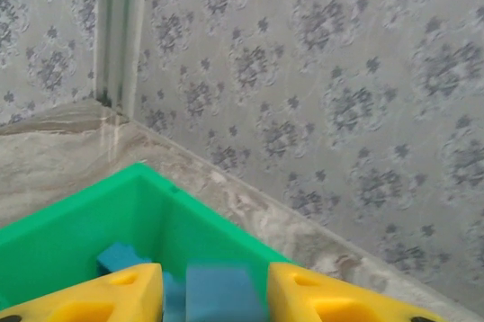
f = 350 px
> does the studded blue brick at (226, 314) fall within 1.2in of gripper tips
yep
